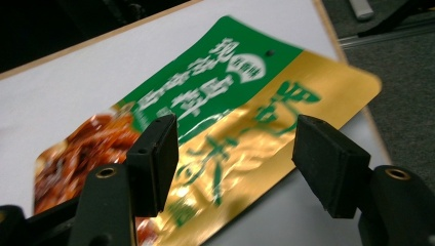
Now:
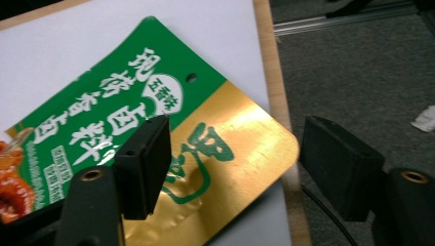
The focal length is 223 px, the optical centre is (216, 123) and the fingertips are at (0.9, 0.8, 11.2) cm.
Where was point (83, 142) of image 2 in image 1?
[183, 105]
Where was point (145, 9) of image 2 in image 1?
[221, 12]
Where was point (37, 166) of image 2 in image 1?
[146, 123]
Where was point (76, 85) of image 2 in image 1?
[166, 70]
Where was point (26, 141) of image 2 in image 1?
[133, 109]
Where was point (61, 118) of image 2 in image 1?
[159, 91]
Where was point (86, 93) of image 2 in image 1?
[177, 74]
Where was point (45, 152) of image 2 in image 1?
[151, 114]
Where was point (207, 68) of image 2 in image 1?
[283, 44]
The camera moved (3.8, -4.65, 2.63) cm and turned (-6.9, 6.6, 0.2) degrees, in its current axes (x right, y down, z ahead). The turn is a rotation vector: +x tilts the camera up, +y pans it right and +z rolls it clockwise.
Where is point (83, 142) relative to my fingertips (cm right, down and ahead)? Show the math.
In image 1: (183, 105)
Lens distortion: small
With the camera's turn undone = (183, 105) rotated by (6.9, -6.6, -0.2) degrees = (155, 77)
Parallax in x = 155 - 83 = 72 px
Pixels from centre = 155 - 216 = -61 px
Depth = (focal length * move right - pixels from centre * move ahead) / parallax = (223 * 3.8 - (-61) * 2.63) / 72 = (847.4 - (-160.43)) / 72 = 1007.83 / 72 = 14.0 cm
Right of the camera = (x - centre x) * depth / focal length = (83 - 216) * 14.0 / 223 = -8.3 cm
Down from the camera = (y - centre y) * depth / focal length = (142 - 123) * 14.0 / 223 = 1.2 cm
From the fingertips = (right, down, depth) - fingertips = (-8.3, 1.2, 14.0) - (0.9, 0.8, 11.2) = (-9.2, 0.4, 2.8) cm
Between the fingers? no
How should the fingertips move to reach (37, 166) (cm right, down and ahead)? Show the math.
In image 1: (146, 123)
Lens distortion: small
With the camera's turn undone = (146, 123) rotated by (6.9, -6.6, -0.2) degrees = (116, 96)
Parallax in x = 116 - 37 = 79 px
Pixels from centre = 116 - 216 = -100 px
Depth = (focal length * move right - pixels from centre * move ahead) / parallax = (223 * 3.8 - (-100) * 2.63) / 79 = (847.4 - (-263)) / 79 = 1110.4 / 79 = 14.1 cm
Right of the camera = (x - centre x) * depth / focal length = (37 - 216) * 14.1 / 223 = -11.3 cm
Down from the camera = (y - centre y) * depth / focal length = (166 - 123) * 14.1 / 223 = 2.7 cm
From the fingertips = (right, down, depth) - fingertips = (-11.3, 2.7, 14.1) - (0.9, 0.8, 11.2) = (-12.2, 1.9, 2.9) cm
Between the fingers? no
